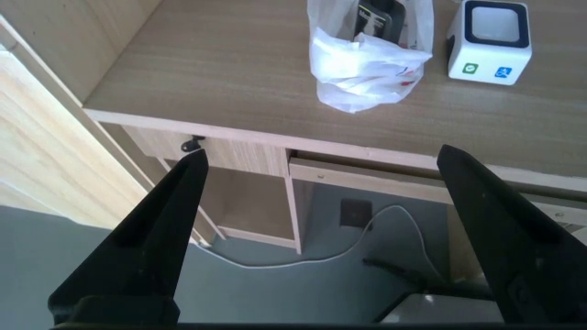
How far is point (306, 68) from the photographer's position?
0.477 meters

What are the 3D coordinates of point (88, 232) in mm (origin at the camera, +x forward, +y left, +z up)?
(1162, 807, -240)

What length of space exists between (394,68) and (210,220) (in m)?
0.695

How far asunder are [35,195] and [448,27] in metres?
1.134

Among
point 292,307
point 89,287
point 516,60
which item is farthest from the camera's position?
point 292,307

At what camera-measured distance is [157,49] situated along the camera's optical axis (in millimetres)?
518

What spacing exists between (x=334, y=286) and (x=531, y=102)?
2.413ft

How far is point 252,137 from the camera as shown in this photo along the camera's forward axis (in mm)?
422

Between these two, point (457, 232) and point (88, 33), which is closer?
point (88, 33)

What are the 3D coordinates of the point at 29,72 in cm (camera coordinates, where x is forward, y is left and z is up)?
(38.0, 34.1, 12.7)

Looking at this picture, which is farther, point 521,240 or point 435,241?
point 435,241

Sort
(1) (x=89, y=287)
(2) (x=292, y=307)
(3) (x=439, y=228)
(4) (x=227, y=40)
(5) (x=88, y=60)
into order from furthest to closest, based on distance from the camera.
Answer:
1. (3) (x=439, y=228)
2. (2) (x=292, y=307)
3. (4) (x=227, y=40)
4. (5) (x=88, y=60)
5. (1) (x=89, y=287)

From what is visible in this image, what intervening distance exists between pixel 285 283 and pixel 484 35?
0.836 m

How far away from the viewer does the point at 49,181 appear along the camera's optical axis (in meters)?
0.737

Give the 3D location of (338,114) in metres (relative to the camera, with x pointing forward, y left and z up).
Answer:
(0.425, -0.062, 0.080)

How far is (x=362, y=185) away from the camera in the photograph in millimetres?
527

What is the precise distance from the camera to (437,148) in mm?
390

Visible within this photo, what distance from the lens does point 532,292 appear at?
0.256ft

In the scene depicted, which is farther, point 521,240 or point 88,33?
point 88,33

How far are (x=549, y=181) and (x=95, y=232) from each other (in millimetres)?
1368

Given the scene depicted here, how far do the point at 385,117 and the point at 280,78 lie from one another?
0.564 feet

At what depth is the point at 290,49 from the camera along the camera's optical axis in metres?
0.504

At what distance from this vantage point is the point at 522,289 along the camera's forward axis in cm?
8.2
